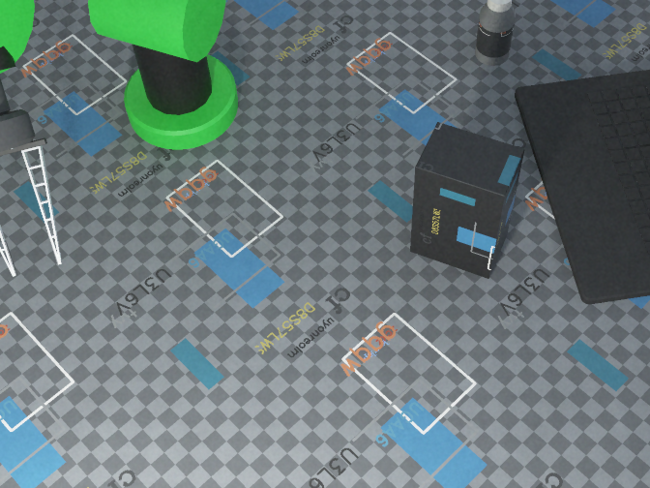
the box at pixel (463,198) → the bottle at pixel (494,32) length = 0.324 meters
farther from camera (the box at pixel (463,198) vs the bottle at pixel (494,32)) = The bottle
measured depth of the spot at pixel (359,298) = 1.125 meters
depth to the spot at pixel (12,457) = 1.038 meters
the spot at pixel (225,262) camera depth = 1.158 meters
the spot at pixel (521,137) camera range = 1.242 meters
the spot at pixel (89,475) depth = 1.024 meters
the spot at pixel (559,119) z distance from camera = 1.239 meters
